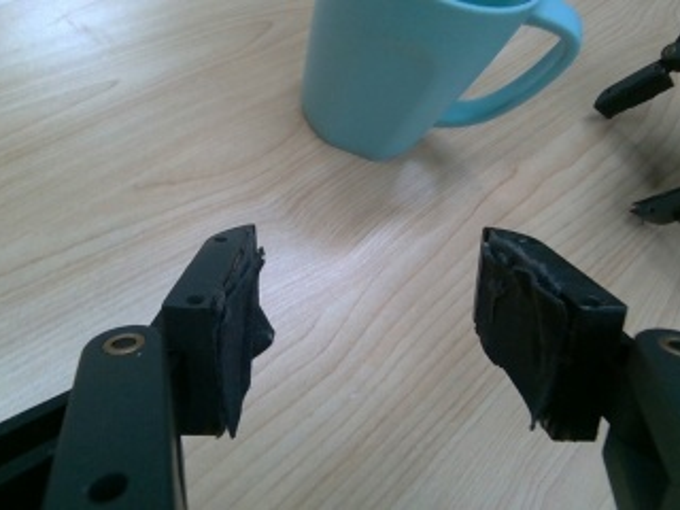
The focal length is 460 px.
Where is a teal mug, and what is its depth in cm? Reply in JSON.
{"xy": [400, 52], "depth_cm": 17.9}
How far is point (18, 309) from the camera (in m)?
0.17
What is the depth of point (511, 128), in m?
0.29
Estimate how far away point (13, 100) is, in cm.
20.8
